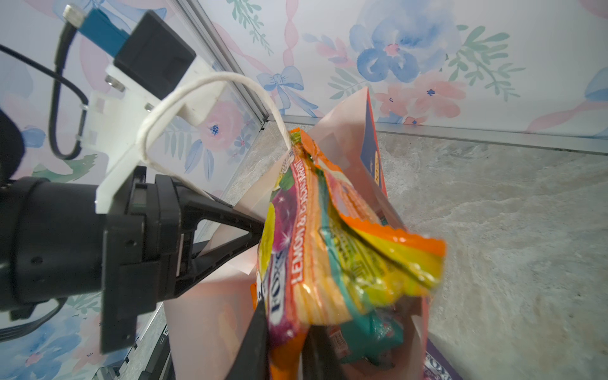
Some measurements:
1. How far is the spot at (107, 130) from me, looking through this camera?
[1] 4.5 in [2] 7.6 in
[1] 4.5 in
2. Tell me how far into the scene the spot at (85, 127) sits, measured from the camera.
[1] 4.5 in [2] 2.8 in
[1] 4.5 in
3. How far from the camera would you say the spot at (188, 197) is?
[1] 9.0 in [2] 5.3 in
[2] 5.3 in
